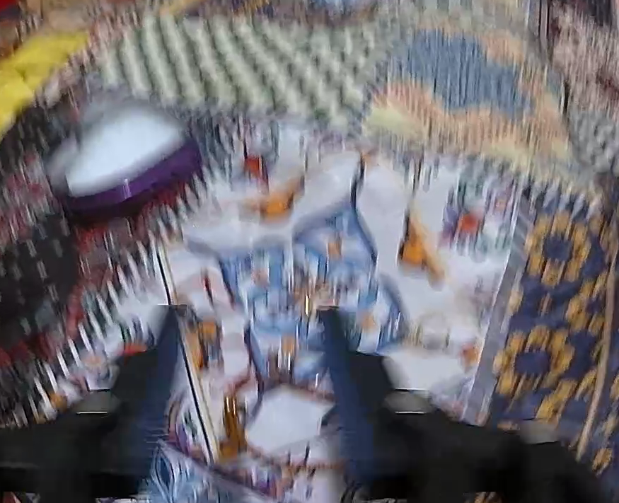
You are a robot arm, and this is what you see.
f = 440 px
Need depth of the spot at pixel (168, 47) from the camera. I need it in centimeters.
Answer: 33.3 centimeters.
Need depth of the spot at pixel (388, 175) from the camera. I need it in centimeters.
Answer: 24.6 centimeters.
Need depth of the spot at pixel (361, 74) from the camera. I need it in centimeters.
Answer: 29.4 centimeters.
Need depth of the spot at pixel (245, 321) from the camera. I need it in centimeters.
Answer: 22.7 centimeters.
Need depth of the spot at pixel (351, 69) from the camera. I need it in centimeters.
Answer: 29.7 centimeters.
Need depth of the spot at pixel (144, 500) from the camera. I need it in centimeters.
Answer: 16.8 centimeters.
